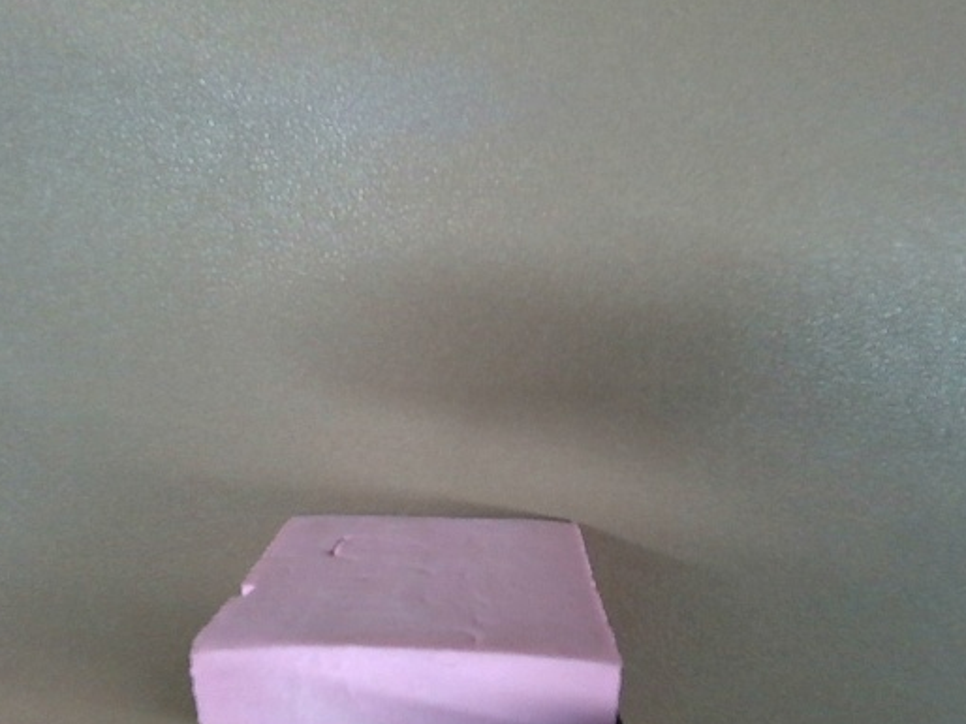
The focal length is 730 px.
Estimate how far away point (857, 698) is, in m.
0.169
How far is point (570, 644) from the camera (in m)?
0.112
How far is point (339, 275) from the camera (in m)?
0.150
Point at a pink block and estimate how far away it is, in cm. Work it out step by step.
Pixel: (406, 677)
Endpoints: (198, 706), (617, 706)
Apparent span = 617 - 198 = 419 px
Real span ≈ 6.4 cm
Distance from the camera = focal length × real span / apparent span = 730 × 6.4 / 419 = 11.2 cm
